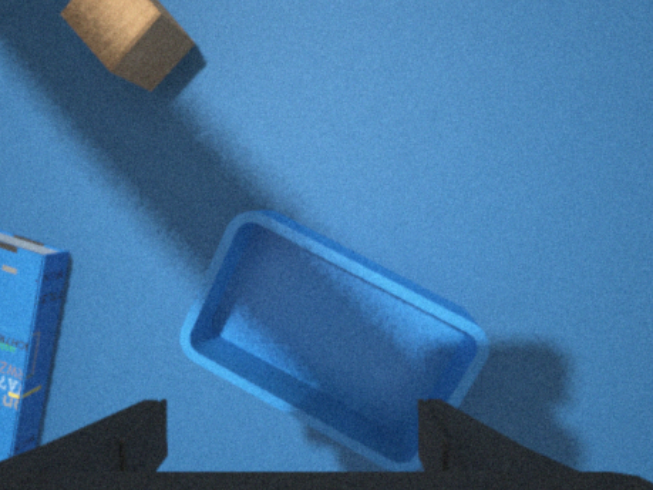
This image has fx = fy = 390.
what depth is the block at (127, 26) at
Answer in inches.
Depth: 7.5 in.

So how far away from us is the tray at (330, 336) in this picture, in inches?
It's roughly 9.0 in from the lens.

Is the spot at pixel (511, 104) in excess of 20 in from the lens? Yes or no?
No

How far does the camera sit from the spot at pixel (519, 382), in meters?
Roughly 0.220 m.

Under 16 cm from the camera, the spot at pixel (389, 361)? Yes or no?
No

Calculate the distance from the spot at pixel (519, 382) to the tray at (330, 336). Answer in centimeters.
roughly 10.9 cm

